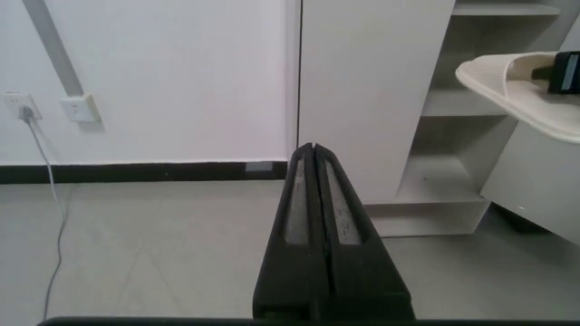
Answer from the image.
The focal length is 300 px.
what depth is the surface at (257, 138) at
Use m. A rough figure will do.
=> 0.87m
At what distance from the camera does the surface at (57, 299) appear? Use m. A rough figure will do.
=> 0.65m
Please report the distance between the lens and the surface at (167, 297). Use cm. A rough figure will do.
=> 65cm
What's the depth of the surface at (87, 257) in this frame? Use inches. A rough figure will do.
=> 29in
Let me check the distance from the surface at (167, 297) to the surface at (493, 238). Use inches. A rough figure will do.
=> 34in
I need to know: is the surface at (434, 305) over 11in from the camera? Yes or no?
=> Yes
